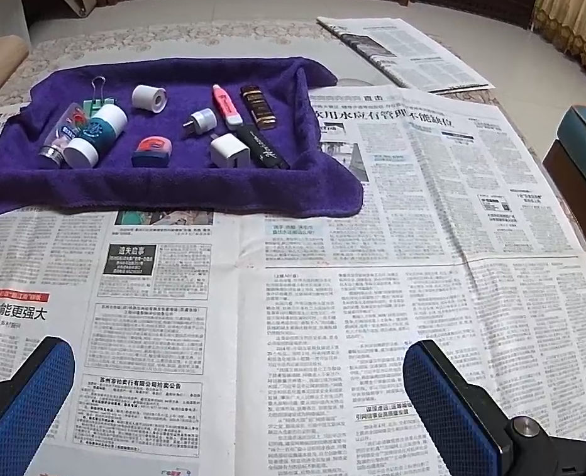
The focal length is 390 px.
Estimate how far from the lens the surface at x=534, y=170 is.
about 41.5 centimeters

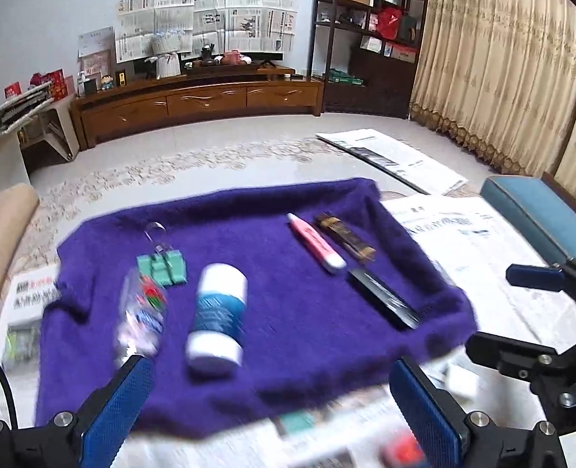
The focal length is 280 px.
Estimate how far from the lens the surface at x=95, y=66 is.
about 149.1 centimeters

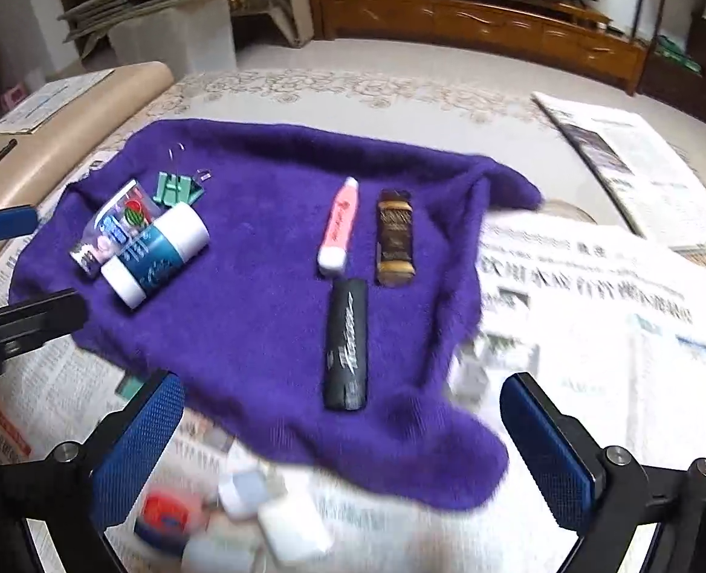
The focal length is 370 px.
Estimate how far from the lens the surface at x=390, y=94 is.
about 39.0 centimeters

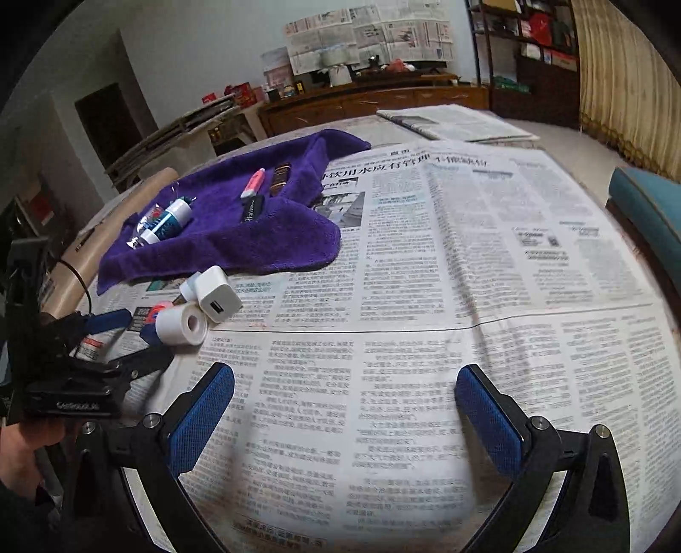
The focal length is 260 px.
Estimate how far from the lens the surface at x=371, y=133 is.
about 37.3 centimeters

